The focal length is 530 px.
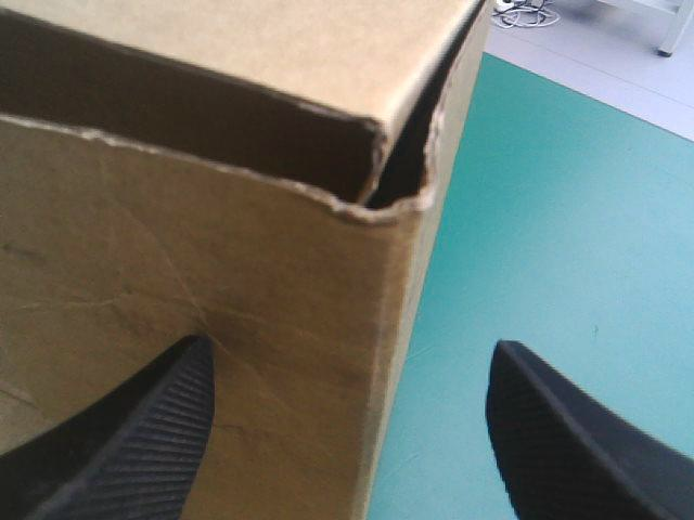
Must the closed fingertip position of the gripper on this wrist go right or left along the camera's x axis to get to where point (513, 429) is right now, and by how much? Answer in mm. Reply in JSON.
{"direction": "right", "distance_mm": 32}

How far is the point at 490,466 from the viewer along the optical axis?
0.239m

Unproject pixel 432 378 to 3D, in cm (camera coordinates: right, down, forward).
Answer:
(4.3, 7.2, 26.8)

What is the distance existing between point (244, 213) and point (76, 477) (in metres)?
0.046

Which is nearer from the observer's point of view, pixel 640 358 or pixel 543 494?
pixel 543 494

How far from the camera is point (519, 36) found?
2.062 metres

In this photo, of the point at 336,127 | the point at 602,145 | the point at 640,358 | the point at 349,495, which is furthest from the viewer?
the point at 602,145

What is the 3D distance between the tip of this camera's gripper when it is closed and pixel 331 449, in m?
0.024

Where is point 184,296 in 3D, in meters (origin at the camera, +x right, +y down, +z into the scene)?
(-0.034, 0.013, 0.113)

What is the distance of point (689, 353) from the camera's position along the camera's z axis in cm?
28.4

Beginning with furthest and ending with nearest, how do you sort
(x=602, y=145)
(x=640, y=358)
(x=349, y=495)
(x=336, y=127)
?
(x=602, y=145) → (x=640, y=358) → (x=349, y=495) → (x=336, y=127)

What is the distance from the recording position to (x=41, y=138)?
9.8cm

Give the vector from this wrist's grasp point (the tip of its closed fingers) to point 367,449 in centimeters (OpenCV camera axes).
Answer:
(0.4, 2.0, 0.8)

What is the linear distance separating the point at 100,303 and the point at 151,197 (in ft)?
0.131

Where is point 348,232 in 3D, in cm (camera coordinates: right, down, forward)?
(0.0, 0.0, 9.0)

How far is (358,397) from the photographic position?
116 millimetres

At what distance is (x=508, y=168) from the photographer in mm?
384

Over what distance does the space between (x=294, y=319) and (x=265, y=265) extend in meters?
0.014

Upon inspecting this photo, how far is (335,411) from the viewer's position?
0.401ft

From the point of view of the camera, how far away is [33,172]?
4.09 inches

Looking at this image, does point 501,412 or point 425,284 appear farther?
point 425,284

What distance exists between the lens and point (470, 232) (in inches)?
13.32

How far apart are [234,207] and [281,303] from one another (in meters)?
0.023

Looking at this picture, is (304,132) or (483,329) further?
(483,329)

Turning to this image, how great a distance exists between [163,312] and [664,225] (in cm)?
33.9

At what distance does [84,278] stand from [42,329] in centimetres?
3.1

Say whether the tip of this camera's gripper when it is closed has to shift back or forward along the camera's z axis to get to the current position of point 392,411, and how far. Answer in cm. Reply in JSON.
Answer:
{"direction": "forward", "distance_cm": 13.2}
